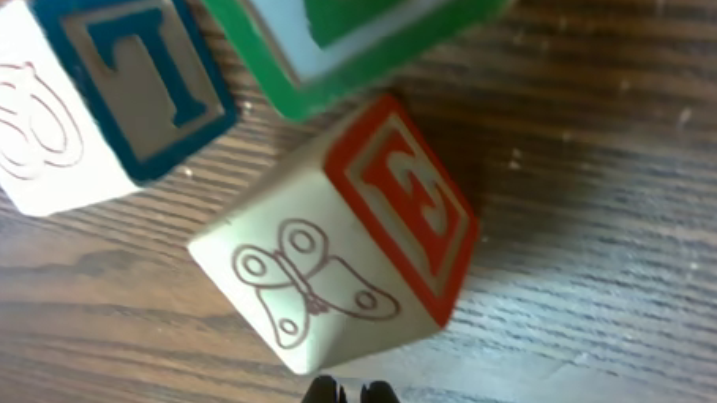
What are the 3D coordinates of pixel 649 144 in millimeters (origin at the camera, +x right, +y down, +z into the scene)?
(44, -9, 76)

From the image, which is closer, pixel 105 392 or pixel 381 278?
pixel 381 278

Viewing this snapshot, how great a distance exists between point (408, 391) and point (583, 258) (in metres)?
0.057

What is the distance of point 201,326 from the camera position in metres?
0.141

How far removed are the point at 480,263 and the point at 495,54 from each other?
1.55 inches

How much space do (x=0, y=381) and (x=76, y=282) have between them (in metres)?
0.103

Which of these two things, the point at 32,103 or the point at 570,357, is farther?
the point at 570,357

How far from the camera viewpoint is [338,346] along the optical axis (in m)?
0.077

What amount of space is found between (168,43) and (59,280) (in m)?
0.104

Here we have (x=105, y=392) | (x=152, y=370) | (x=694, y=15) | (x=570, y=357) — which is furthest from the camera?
(x=105, y=392)

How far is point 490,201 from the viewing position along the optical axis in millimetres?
90

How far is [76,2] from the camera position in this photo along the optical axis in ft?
0.239

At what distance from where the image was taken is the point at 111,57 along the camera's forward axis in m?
0.077

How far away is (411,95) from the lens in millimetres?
86

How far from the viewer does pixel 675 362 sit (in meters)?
0.093

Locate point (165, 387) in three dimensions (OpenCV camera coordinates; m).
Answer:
(-0.063, 0.061, 0.165)

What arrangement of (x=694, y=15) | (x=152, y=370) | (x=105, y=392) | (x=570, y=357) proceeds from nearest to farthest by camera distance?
(x=694, y=15) → (x=570, y=357) → (x=152, y=370) → (x=105, y=392)

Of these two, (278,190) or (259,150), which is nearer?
(278,190)

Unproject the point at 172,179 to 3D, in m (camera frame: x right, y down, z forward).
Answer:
(-0.042, -0.005, 0.116)

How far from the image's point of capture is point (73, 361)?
179 mm

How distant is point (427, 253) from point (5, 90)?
2.62 inches

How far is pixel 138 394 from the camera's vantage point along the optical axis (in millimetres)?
174

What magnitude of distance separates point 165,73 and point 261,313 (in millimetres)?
42
